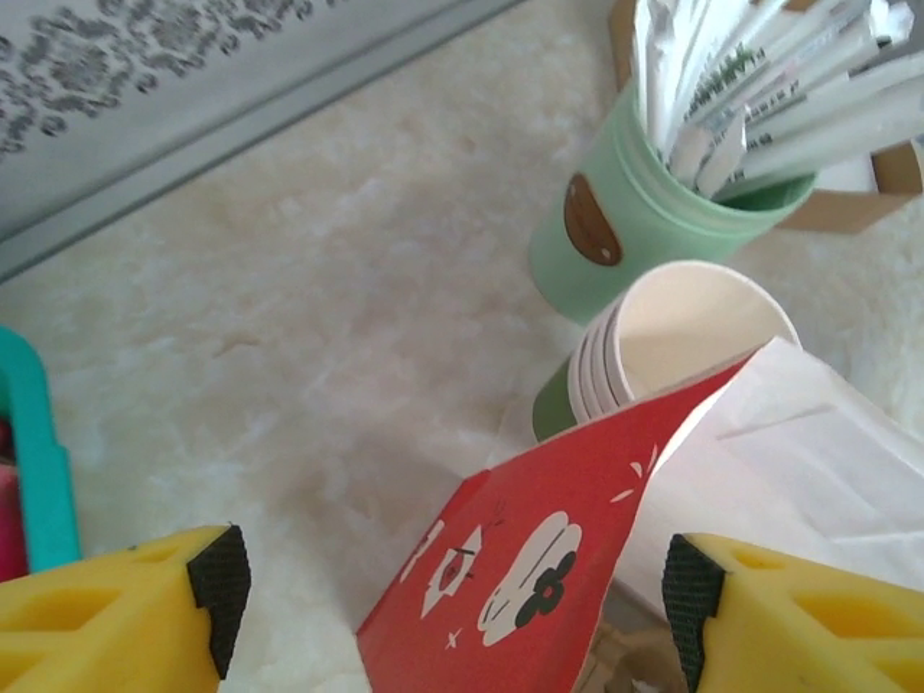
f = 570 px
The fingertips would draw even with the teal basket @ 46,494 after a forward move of 0.102m.
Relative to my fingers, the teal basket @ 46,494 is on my left.
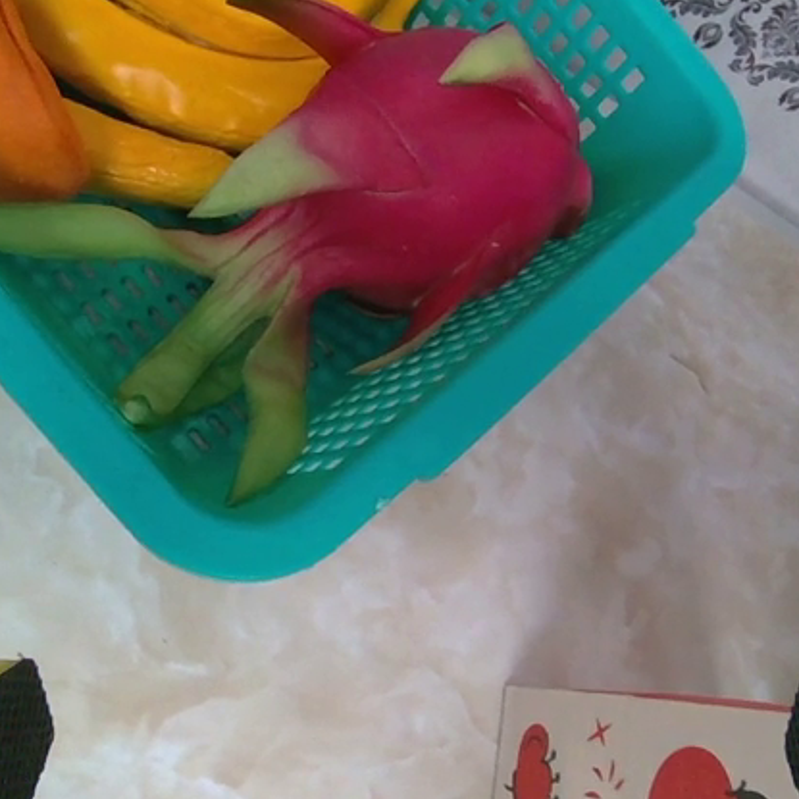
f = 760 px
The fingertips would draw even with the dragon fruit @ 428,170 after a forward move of 0.174m.
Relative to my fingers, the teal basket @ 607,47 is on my right.
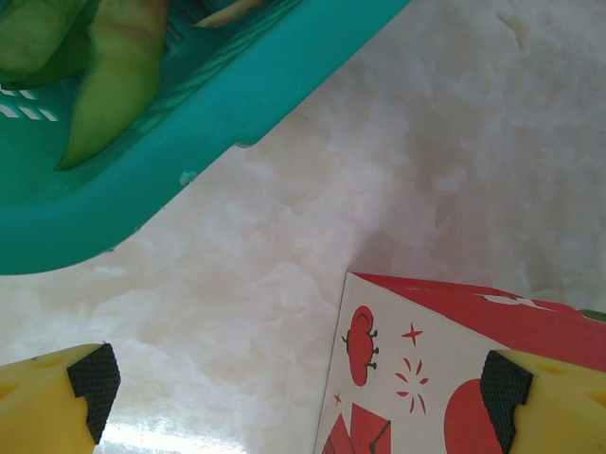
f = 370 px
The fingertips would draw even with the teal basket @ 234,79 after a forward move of 0.019m.
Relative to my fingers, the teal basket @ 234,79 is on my left.
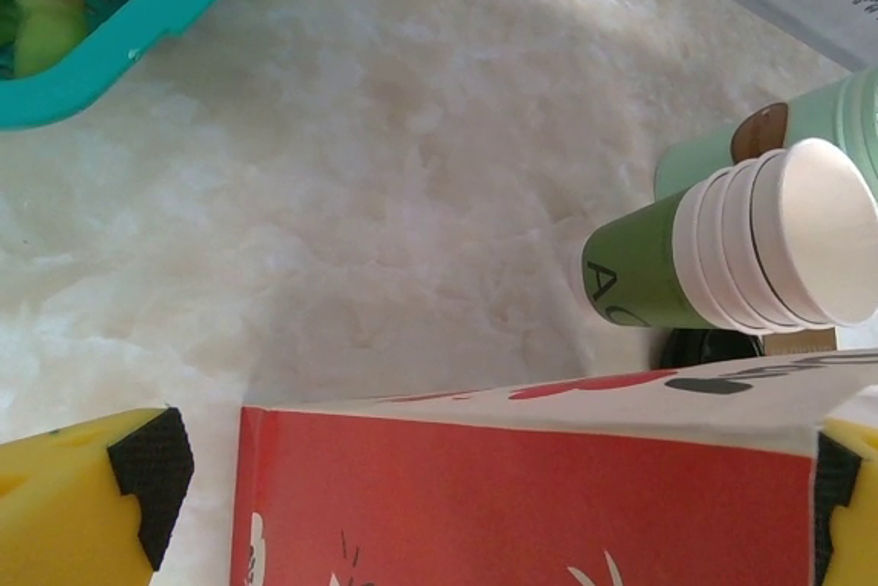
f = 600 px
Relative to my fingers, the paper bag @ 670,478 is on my right.
